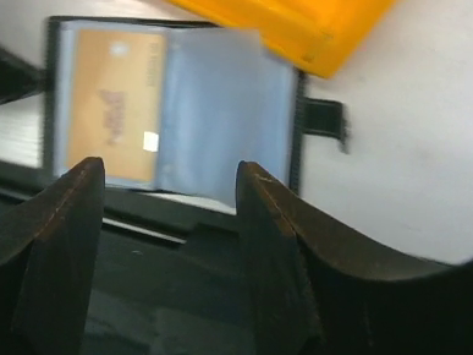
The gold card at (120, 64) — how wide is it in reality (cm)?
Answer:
5.4 cm
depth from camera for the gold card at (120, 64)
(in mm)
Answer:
285 mm
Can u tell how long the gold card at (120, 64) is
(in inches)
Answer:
3.4 in
